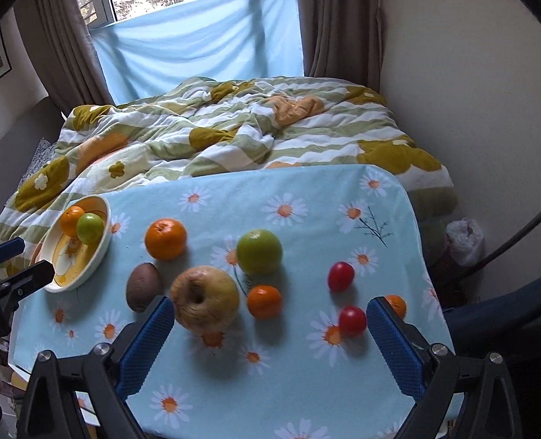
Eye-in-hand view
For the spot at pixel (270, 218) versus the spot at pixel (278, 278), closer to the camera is the spot at pixel (278, 278).
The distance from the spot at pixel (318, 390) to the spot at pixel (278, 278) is 13.9 cm.
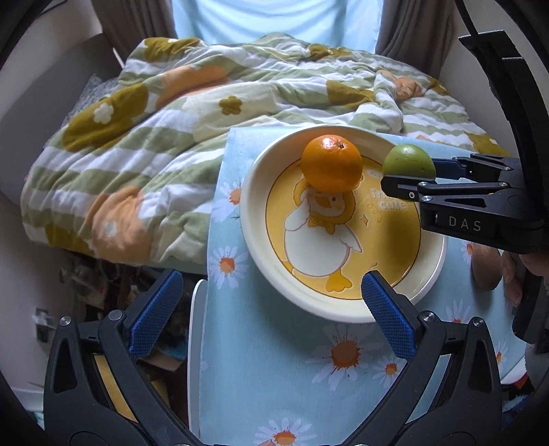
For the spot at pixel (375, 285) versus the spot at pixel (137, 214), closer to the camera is the spot at pixel (375, 285).
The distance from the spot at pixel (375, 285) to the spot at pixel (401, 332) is 3.2 cm.
